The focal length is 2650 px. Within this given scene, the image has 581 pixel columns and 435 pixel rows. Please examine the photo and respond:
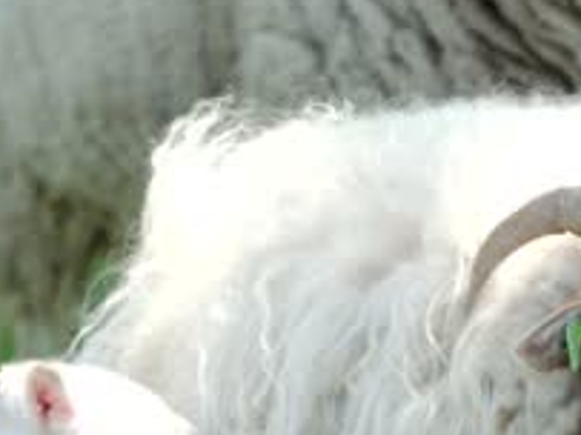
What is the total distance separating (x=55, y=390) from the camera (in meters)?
4.92

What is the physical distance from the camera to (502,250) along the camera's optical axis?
16.0 feet

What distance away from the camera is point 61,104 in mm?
8038

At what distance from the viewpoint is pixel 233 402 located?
17.2 ft

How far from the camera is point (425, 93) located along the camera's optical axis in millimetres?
7078

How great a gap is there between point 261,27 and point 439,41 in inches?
18.9

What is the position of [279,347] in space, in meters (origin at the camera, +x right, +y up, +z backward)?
(-0.02, -0.26, -5.23)

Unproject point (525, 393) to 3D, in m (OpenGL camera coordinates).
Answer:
(0.43, -0.32, -4.84)

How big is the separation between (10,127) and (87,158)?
18.0 inches

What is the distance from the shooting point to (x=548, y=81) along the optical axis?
7223mm

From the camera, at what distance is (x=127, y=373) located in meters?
5.59

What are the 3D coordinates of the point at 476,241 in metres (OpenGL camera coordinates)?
(0.36, -0.05, -5.14)

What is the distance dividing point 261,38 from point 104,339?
1.61 m

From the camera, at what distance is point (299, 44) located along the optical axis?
7.10 metres

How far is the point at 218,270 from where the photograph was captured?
18.0ft

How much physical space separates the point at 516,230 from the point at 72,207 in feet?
12.7
